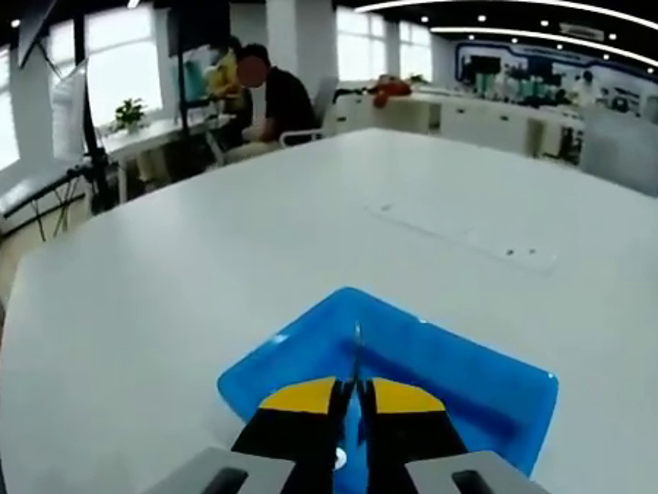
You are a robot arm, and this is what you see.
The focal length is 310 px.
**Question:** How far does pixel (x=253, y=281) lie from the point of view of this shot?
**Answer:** Looks like 0.331 meters.

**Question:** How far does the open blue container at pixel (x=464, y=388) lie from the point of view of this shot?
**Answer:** Looks like 0.180 meters.

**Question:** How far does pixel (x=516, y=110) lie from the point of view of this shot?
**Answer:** Looks like 2.018 meters.

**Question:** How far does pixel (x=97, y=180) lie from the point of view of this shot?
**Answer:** Looks like 0.675 meters.

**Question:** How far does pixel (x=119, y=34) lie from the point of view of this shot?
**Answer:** Looks like 2.596 meters.

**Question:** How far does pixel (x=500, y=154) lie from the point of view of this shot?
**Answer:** Looks like 0.743 meters.

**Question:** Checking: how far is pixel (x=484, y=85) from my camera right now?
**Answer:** About 4.228 meters from the camera.

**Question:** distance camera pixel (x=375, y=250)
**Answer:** Looks like 0.368 meters.

